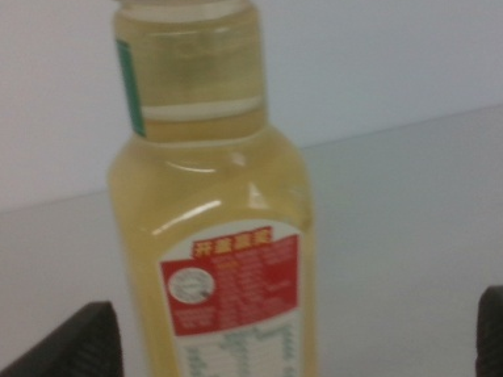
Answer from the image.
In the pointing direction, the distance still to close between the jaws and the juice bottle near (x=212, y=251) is 51 millimeters.
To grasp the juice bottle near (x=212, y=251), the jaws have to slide left.
